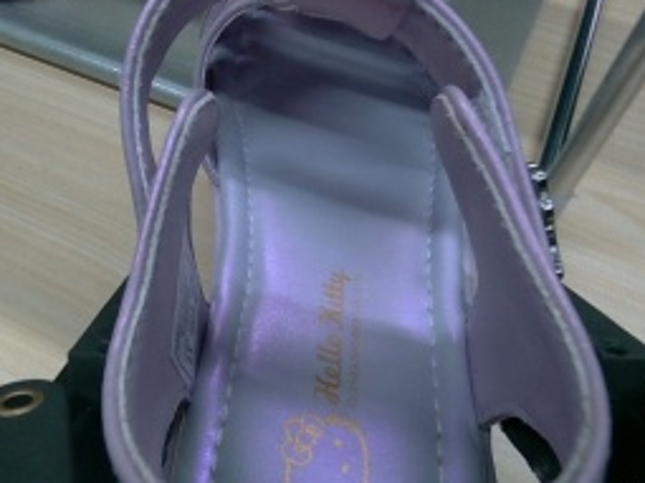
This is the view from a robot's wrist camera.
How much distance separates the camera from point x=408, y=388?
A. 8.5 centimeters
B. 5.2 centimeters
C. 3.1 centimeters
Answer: A. 8.5 centimeters
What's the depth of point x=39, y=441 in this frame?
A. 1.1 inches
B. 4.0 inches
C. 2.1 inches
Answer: C. 2.1 inches
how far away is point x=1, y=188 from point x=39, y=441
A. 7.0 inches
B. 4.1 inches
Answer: A. 7.0 inches
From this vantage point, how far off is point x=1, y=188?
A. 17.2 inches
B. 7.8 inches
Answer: B. 7.8 inches
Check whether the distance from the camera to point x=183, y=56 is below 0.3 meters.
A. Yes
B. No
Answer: A. Yes
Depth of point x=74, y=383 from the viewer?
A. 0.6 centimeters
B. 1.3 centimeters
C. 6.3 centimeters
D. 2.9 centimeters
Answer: C. 6.3 centimeters
